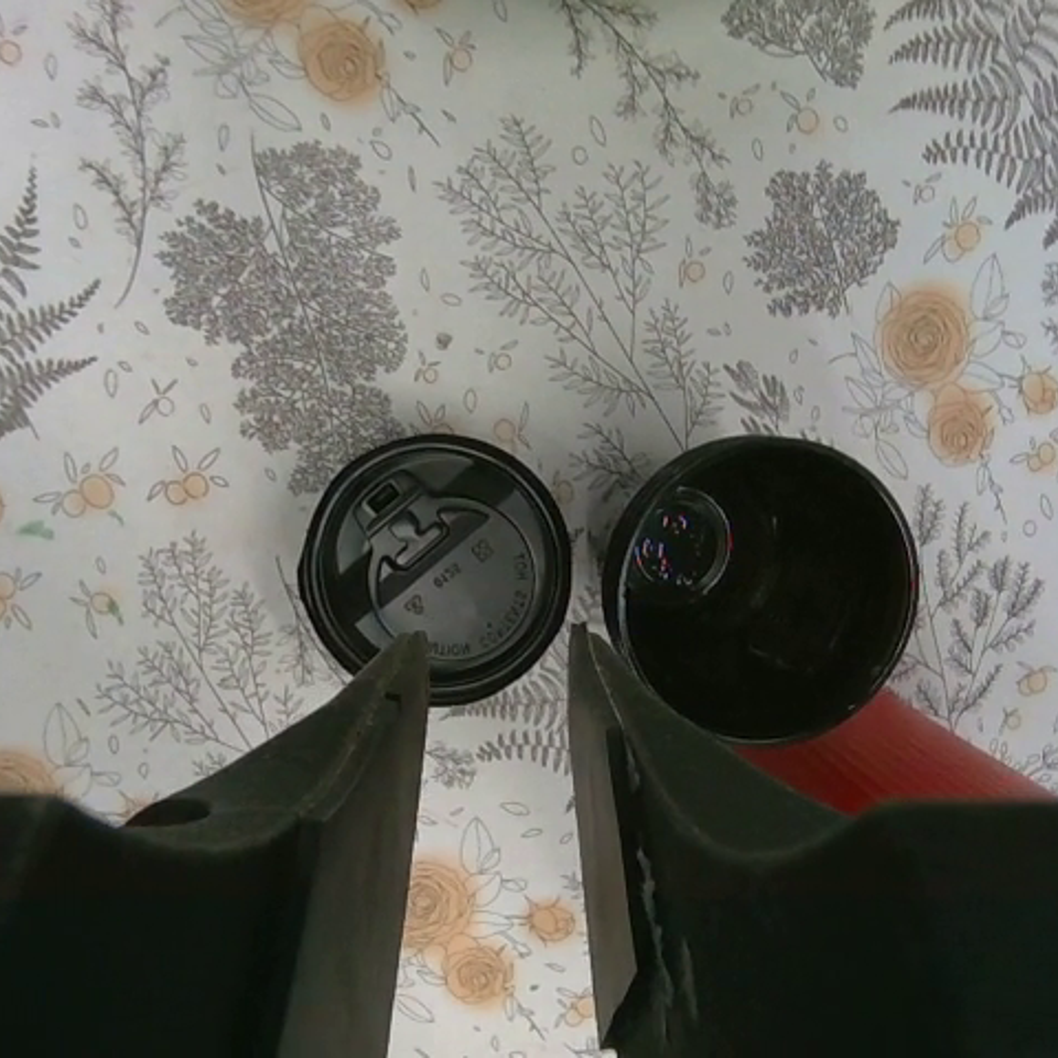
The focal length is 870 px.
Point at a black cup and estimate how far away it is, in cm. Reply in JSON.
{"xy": [761, 556], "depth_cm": 30.8}
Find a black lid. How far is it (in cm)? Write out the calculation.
Pixel: (439, 538)
Endpoints: (313, 516), (563, 615)
Span in pixels = √((563 - 313)² + (615 - 516)²) = 269 px
Real span ≈ 9.3 cm
Depth = focal length · real span / span in pixels = 870 · 9.3 / 269 = 30.1 cm
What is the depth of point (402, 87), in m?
0.317
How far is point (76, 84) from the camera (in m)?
0.305
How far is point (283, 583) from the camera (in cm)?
33.9
